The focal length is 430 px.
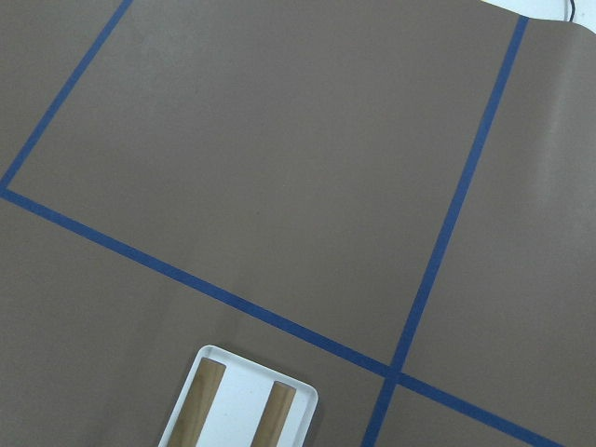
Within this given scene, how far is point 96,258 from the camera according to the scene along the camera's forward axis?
39.3 cm

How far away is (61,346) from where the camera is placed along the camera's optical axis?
372mm

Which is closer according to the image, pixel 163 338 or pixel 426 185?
pixel 163 338

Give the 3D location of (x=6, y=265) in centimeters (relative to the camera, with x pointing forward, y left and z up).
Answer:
(39.2, 26.5, -3.6)

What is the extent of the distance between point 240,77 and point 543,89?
0.305 meters

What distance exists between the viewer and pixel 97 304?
382 mm

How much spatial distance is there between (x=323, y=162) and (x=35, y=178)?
277 millimetres

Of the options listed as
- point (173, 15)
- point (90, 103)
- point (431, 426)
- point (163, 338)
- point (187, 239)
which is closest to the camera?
point (431, 426)

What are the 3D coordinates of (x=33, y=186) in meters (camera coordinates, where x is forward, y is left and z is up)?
(0.413, 0.253, 0.038)

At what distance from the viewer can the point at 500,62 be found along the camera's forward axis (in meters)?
0.443

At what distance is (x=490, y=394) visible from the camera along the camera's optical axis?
35.7 centimetres

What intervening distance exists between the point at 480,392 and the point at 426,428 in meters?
0.054

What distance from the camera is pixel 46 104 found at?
0.437m

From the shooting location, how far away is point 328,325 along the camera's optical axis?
37.4 centimetres

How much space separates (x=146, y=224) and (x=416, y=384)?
0.276m

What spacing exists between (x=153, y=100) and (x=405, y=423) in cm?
38.0

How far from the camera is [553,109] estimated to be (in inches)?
16.85

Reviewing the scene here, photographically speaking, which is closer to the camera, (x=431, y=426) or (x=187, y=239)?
(x=431, y=426)

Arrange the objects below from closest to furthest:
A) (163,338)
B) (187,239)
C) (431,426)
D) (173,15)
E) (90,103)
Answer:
(431,426) → (163,338) → (187,239) → (90,103) → (173,15)

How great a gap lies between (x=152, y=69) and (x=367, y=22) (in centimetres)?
23.1

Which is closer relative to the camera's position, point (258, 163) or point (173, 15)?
point (258, 163)

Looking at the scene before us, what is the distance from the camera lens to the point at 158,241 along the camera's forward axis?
39.6 cm

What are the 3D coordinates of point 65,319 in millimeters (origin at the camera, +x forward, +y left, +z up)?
(378, 203, -82)
